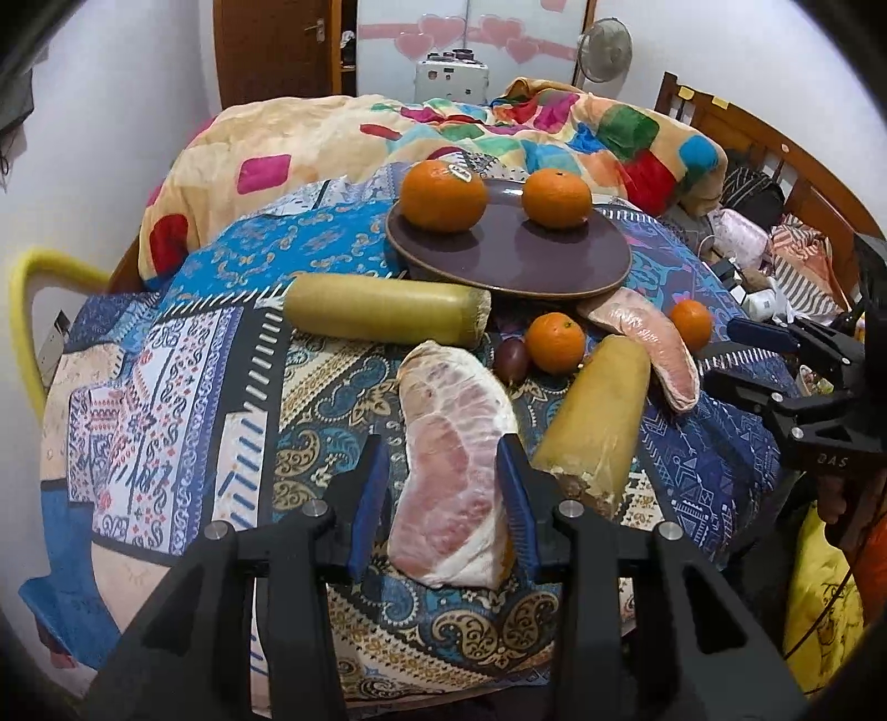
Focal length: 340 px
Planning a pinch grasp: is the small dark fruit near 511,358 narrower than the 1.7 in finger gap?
yes
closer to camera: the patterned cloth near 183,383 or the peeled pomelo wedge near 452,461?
the peeled pomelo wedge
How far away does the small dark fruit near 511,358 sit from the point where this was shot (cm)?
17.4 cm
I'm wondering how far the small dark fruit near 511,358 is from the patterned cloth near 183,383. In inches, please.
7.7 in
